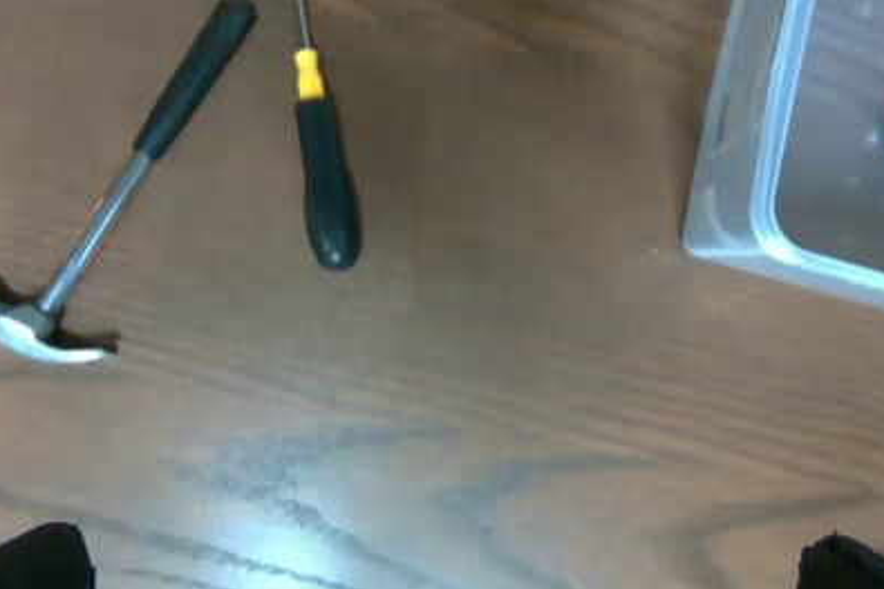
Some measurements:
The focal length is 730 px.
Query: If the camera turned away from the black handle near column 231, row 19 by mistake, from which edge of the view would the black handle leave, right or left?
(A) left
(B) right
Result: (A) left
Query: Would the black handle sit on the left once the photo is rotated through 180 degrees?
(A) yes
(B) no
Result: (B) no
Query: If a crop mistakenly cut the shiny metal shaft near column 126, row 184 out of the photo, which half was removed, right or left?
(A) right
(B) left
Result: (B) left
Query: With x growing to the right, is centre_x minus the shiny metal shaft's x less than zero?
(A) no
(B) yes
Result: (A) no
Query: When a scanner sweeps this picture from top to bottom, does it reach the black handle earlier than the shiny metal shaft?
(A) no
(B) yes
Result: (B) yes
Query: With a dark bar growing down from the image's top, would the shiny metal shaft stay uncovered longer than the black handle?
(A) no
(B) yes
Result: (B) yes
